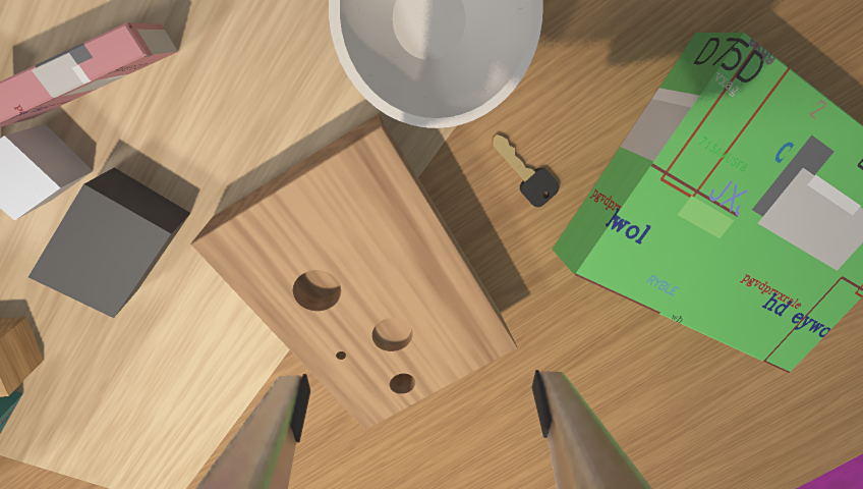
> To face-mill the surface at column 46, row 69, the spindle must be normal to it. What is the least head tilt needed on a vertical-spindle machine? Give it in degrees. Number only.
1
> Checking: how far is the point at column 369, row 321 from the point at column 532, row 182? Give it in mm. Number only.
118
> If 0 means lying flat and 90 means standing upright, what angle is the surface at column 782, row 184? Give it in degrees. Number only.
0
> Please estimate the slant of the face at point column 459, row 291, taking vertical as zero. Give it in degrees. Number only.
90
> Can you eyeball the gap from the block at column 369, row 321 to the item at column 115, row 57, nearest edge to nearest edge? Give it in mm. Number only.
70
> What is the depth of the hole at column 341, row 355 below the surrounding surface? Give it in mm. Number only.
6
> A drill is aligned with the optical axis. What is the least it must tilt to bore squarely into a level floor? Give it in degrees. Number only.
26
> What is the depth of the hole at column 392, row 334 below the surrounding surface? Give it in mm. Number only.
6
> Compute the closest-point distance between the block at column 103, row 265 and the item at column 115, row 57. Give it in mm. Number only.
33
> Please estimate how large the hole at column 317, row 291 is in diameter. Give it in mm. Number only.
24
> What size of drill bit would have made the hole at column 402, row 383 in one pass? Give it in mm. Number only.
15
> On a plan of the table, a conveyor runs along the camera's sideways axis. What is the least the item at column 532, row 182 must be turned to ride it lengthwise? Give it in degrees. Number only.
47
